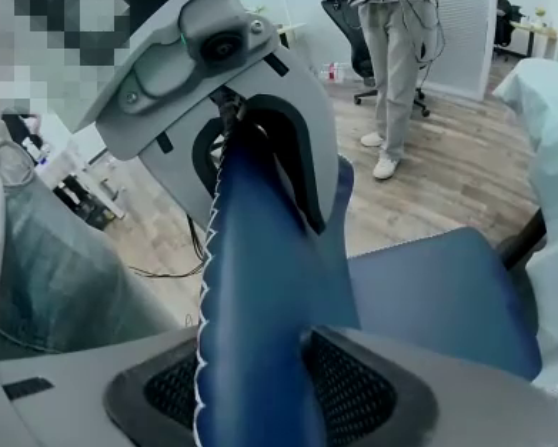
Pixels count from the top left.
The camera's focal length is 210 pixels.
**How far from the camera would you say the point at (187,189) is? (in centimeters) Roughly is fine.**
roughly 11 cm

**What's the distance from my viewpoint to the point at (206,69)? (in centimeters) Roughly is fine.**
roughly 8 cm

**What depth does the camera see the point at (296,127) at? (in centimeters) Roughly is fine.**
roughly 11 cm

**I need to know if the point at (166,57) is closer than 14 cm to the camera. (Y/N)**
Y

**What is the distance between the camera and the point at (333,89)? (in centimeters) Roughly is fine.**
roughly 212 cm

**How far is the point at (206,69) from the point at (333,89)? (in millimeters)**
roughly 2569 mm

